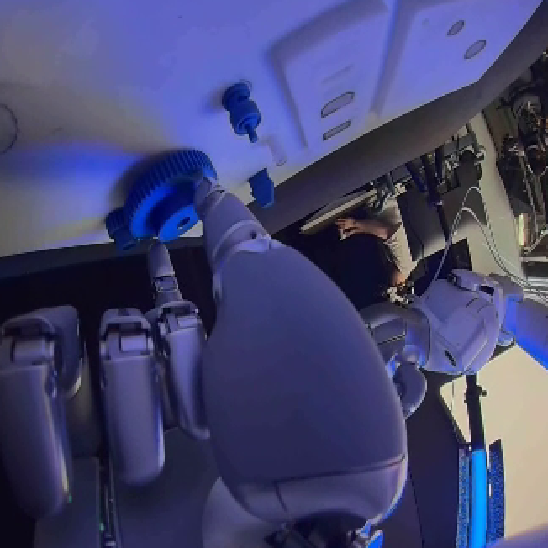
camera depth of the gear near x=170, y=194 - 11.3 cm
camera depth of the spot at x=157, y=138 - 9.0 cm
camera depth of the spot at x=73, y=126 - 5.3 cm
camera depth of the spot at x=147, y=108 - 7.1 cm
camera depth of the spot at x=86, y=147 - 6.5 cm
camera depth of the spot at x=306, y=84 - 9.8 cm
